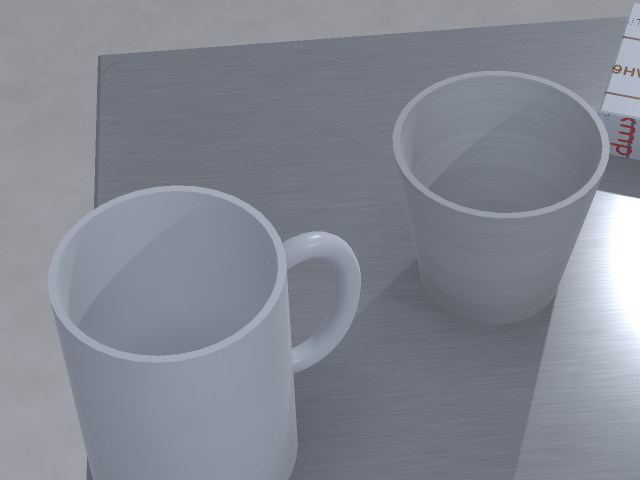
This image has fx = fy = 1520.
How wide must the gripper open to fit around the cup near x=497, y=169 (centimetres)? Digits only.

8.3

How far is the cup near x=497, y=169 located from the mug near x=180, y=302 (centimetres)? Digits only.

16.2

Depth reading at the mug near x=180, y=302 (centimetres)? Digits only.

62.1

